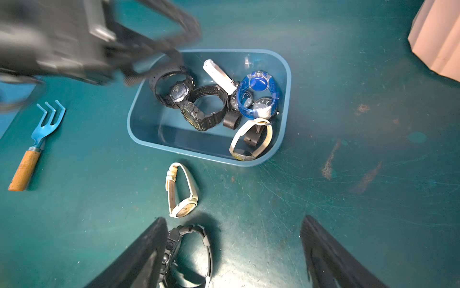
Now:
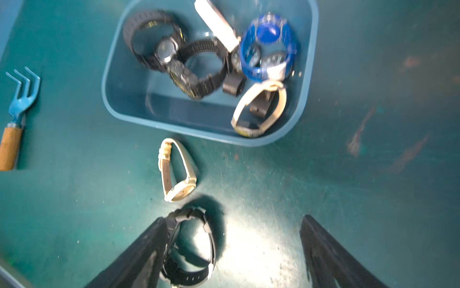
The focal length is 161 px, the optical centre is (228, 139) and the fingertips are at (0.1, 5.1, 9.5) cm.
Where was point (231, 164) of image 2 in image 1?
[228, 185]
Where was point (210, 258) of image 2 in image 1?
[207, 272]
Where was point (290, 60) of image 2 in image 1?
[275, 103]
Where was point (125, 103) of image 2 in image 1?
[143, 131]
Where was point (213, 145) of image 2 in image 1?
[213, 169]
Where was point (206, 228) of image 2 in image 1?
[205, 241]
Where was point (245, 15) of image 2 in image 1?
[241, 71]
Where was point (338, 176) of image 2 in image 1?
[316, 195]
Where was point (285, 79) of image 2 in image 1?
[271, 117]
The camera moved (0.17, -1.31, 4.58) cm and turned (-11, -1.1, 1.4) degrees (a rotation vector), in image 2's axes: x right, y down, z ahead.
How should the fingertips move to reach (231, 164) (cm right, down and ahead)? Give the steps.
Match in image 1: (228, 185)
Lens distortion: small, but non-square pixels can throw off triangulation
Estimated depth ≈ 21.6 cm
Right of the camera ≈ 0.3 cm
Down from the camera ≈ 3.1 cm
Offset = (right, down, depth) - fingertips = (0.3, 3.1, 21.6) - (0.1, 5.1, 9.5) = (0.2, -2.0, 12.1) cm
Is that point where the fingertips would close? no
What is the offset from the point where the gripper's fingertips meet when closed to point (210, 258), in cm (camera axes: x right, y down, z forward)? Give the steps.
Match in image 1: (207, 272)
Lens distortion: small
Without the rotation = (207, 272) rotated by (11, 1.1, -1.4) degrees = (215, 227)
Shift in y = 227 - 258 = -31 px
Pixels from centre = 227 - 139 = 88 px
Depth = (focal length * move down - pixels from centre * move ahead) / shift = (161 * (-1.31) - 88 * 4.58) / (-31) = (-210.91 - 403.04) / (-31) = -613.95 / (-31) = 19.8 cm
Right of the camera ≈ -2.3 cm
Down from the camera ≈ 13.7 cm
Offset = (right, down, depth) - fingertips = (-2.3, 13.7, 19.8) - (0.1, 5.1, 9.5) = (-2.4, 8.6, 10.3) cm
Is that point where the fingertips would close? no
